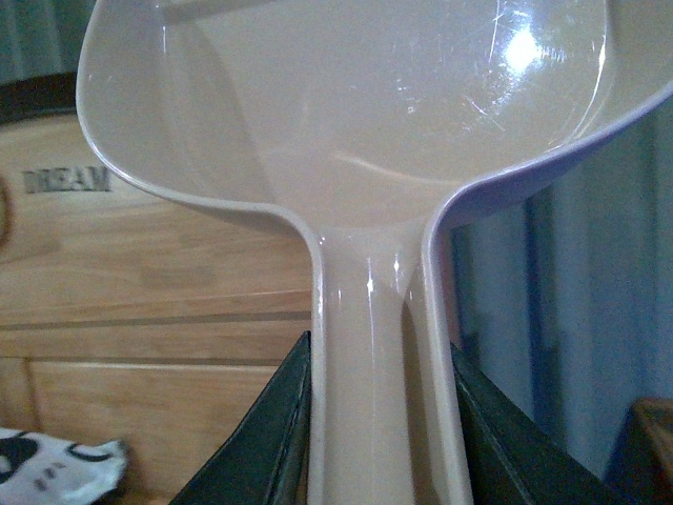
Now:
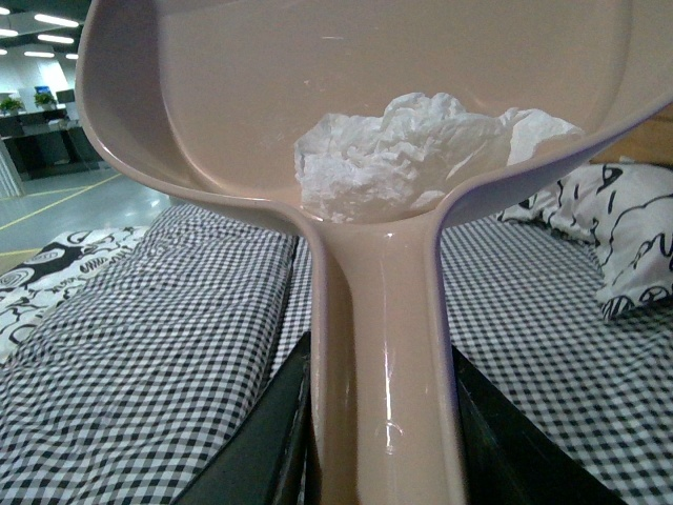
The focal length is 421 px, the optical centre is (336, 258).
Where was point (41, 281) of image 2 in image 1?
out of view
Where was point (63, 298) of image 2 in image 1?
out of view
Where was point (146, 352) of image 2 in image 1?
out of view
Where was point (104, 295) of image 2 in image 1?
out of view
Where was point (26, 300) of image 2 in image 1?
out of view
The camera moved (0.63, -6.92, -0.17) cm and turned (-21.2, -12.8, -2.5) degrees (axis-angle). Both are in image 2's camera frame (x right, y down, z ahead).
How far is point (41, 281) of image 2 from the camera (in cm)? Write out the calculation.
Match in image 1: out of view, so can't triangulate
Depth by eye ≈ 121.8 cm
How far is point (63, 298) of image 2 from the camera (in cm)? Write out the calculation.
Match in image 1: out of view, so can't triangulate
Depth by eye ≈ 108.9 cm
